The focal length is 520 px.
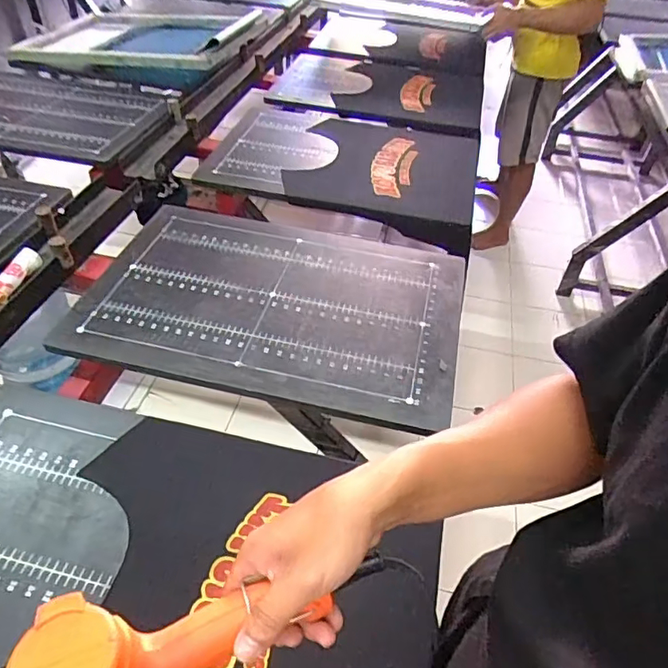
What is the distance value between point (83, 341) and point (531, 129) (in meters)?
1.957

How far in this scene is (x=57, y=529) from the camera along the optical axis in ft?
1.874

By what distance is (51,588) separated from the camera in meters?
0.529

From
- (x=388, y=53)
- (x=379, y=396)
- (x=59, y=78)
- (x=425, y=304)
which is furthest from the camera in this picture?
(x=388, y=53)

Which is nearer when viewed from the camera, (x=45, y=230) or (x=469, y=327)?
(x=45, y=230)

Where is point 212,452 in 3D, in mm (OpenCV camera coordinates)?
(-152, 148, 649)

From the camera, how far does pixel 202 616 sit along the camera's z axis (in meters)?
0.330

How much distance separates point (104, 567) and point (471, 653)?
374 millimetres

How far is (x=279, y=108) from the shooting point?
57.29 inches

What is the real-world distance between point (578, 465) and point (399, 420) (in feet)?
1.031

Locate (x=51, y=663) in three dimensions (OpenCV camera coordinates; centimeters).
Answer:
(-15.3, 17.8, 28.1)

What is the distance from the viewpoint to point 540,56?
5.757ft

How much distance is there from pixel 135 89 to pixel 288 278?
3.000 feet

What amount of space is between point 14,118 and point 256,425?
1019 mm

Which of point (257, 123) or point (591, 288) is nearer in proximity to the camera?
point (257, 123)

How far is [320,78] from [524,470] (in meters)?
1.510

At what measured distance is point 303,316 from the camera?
844mm

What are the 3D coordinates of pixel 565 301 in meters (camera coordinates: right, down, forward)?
(1.050, -0.146, 2.358)

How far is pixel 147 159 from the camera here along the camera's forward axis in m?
1.219

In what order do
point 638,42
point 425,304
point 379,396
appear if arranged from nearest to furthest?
point 379,396 < point 425,304 < point 638,42

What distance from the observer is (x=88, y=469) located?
62.2cm

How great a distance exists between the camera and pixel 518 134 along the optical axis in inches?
80.53

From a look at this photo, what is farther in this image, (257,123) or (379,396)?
(257,123)
